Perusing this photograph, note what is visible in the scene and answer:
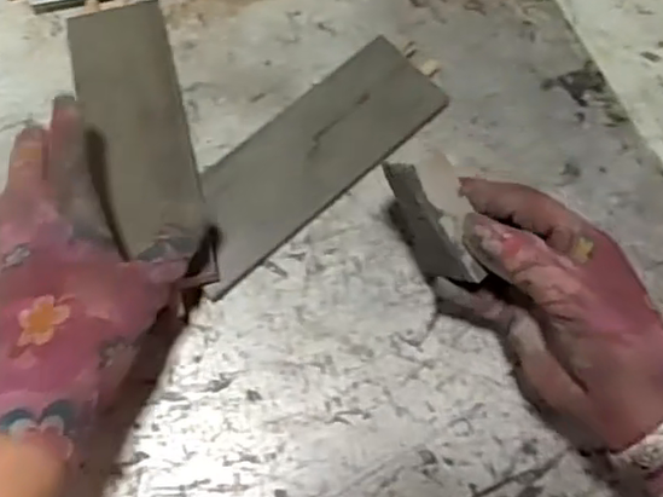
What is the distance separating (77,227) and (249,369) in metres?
0.141

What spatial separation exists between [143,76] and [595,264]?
0.949ft

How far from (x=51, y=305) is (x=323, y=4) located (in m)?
0.300

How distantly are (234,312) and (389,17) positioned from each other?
0.237 meters

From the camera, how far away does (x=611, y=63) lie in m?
0.559

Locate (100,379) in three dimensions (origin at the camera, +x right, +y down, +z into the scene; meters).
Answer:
(-0.104, 0.057, 0.337)

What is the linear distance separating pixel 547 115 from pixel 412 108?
3.88 inches

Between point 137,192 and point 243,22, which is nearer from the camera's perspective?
point 137,192

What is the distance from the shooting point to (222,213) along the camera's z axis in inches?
17.92

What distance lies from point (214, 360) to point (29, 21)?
27.2cm

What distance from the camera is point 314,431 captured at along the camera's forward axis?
447 mm

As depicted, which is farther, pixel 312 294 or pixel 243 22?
pixel 243 22

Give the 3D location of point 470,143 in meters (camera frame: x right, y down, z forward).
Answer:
(0.092, -0.072, 0.509)

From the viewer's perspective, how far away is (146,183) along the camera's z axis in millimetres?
438

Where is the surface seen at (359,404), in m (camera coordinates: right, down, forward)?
(0.014, 0.087, 0.453)

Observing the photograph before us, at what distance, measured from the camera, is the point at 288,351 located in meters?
0.456

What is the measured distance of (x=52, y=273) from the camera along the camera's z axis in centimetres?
34.9

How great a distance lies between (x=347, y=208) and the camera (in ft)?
1.591

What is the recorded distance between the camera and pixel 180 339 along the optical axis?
0.451 m

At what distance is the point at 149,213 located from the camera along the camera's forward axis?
429 mm
